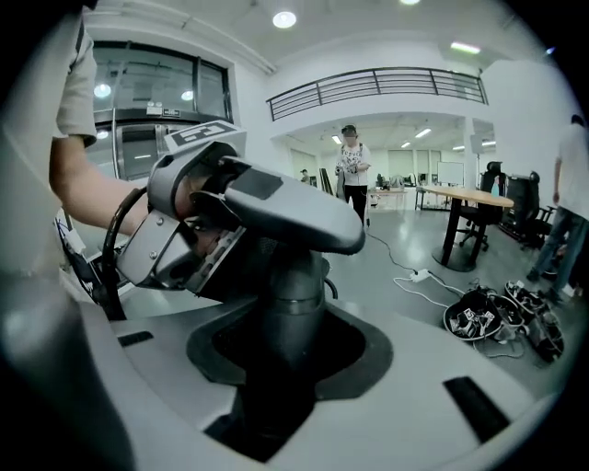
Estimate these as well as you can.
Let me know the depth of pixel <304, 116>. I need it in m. 3.220 m
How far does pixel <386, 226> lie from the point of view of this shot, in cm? 228.2 cm
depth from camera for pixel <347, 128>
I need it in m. 1.704 m
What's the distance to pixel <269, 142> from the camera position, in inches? 150.2 in
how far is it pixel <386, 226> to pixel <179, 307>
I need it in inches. 128.0 in
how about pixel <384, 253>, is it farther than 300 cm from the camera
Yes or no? no
